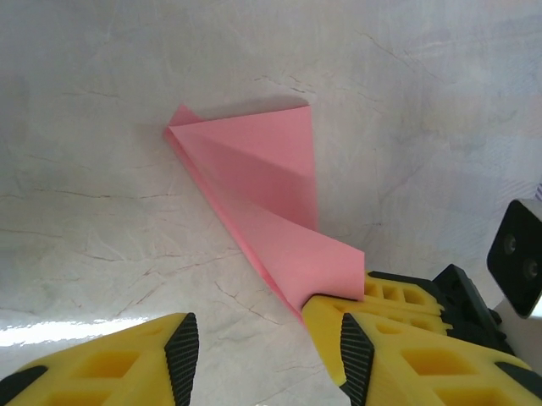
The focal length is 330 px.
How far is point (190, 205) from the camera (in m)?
0.140
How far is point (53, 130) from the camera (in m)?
0.103
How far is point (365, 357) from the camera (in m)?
0.074
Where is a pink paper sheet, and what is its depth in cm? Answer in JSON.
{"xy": [251, 162], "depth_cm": 15.6}
